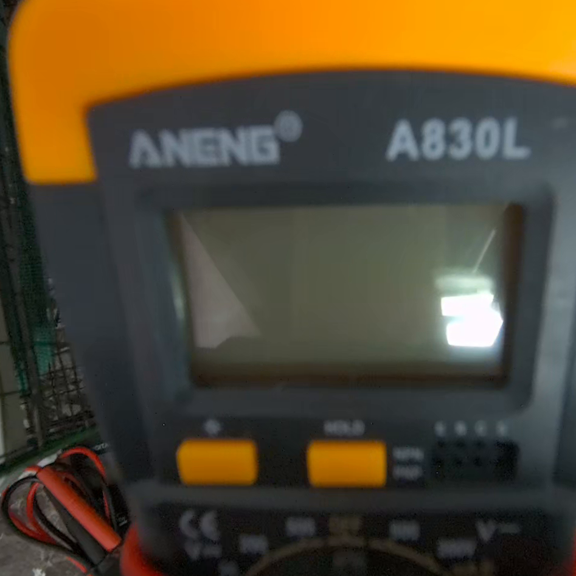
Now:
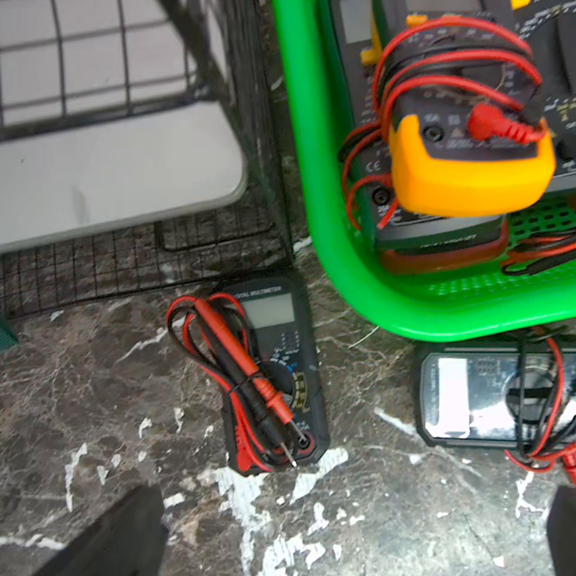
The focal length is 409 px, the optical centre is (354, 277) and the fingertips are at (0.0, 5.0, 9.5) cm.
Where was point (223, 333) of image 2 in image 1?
[72, 506]
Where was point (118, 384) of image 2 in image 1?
out of view
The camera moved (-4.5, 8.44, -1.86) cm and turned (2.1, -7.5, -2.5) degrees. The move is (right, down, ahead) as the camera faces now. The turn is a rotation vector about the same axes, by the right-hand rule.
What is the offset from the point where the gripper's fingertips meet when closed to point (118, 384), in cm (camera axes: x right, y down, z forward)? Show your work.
Match in image 1: out of view, so can't triangulate
Estimated depth: about 29.0 cm
Right of the camera: about -16.7 cm
Down from the camera: about 7.1 cm
Offset = (right, down, depth) - fingertips = (-16.7, 7.1, 29.0) - (0.0, 5.0, 9.5) = (-16.7, 2.1, 19.5) cm
Between the fingers? no
